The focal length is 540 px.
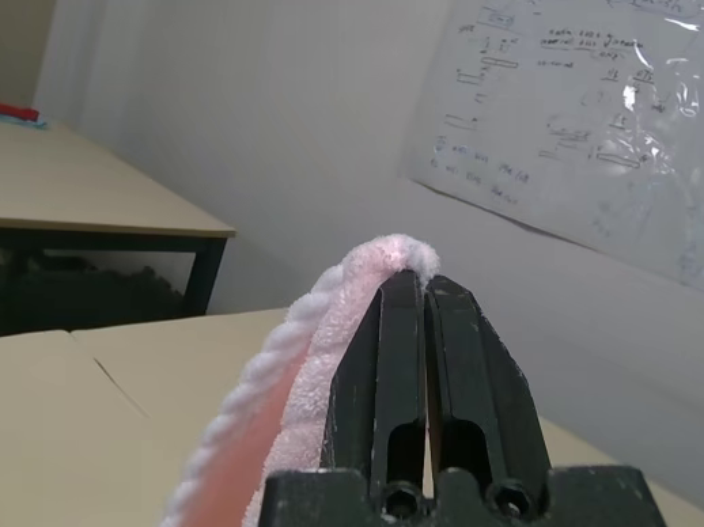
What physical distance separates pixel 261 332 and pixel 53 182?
0.756 m

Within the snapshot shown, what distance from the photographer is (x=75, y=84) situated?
228.9 centimetres

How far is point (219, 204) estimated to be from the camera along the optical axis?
199.6 centimetres

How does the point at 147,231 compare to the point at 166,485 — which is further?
the point at 147,231

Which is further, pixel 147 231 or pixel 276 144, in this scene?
pixel 276 144

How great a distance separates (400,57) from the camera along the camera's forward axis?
1508 mm

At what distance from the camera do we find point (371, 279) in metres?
0.142

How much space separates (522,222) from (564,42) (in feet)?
1.434

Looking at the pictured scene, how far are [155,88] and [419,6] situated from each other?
1223mm

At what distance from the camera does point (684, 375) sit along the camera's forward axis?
3.718 ft

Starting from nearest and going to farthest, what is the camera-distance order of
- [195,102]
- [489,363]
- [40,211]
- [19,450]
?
1. [489,363]
2. [19,450]
3. [40,211]
4. [195,102]

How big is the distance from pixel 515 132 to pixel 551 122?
3.50 inches

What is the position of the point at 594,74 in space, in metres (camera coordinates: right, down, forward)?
(0.559, -0.437, 1.203)

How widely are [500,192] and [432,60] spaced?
16.52 inches

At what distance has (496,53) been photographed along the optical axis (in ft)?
4.395

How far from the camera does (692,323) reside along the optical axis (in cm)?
111.6

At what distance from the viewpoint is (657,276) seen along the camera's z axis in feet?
3.774

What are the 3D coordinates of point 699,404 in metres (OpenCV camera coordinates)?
(0.734, 0.298, 1.120)

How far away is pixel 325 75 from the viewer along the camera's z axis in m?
1.671

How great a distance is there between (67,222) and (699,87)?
132.4cm

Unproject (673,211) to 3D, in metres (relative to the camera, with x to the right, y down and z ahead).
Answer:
(0.689, -0.112, 1.125)

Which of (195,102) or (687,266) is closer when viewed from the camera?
(687,266)

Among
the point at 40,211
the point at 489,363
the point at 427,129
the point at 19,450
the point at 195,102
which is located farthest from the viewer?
the point at 195,102
